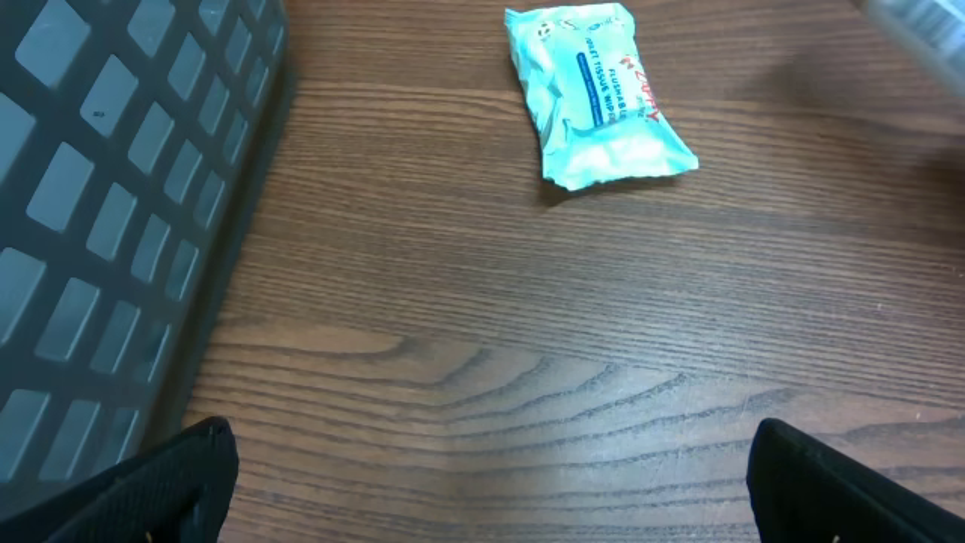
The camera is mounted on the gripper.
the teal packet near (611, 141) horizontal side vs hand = Right.
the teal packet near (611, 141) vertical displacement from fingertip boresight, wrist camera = Up 0.9 in.
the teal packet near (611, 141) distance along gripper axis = 7.2 in.
